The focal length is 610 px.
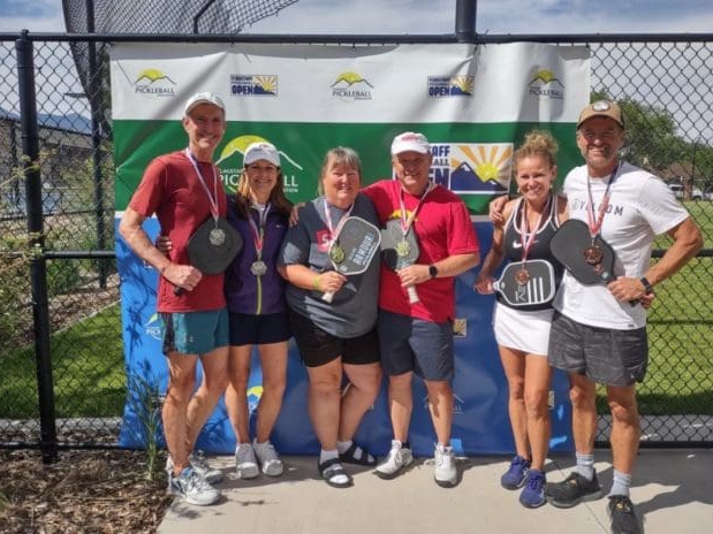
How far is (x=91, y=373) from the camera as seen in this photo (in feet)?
17.7

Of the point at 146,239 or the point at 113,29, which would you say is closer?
the point at 146,239

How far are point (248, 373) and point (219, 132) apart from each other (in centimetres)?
132

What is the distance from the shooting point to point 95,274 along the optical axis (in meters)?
8.84

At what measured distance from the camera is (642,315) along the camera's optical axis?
290 centimetres

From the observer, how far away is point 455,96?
3579 mm

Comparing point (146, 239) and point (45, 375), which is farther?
point (45, 375)

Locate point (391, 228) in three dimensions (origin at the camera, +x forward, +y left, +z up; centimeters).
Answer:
(327, -19, 21)

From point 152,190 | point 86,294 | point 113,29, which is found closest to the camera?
point 152,190

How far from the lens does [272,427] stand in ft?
12.1

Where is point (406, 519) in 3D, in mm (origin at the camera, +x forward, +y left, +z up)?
(3089, -251, -1283)

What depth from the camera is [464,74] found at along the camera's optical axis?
3.56 meters

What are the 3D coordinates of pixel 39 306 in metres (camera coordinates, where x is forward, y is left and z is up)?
(3.48, 1.82, -0.23)

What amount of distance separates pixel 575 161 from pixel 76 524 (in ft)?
11.0

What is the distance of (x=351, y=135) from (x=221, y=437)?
6.74ft

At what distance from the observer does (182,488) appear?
3227mm

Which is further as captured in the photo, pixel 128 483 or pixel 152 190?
pixel 128 483

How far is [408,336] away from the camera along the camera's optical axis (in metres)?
3.30

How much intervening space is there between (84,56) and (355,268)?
4067 mm

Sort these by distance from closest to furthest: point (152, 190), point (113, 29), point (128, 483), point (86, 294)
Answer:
point (152, 190) → point (128, 483) → point (113, 29) → point (86, 294)

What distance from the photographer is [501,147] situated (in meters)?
3.59

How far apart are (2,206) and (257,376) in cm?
185

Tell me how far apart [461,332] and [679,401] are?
2.36 m
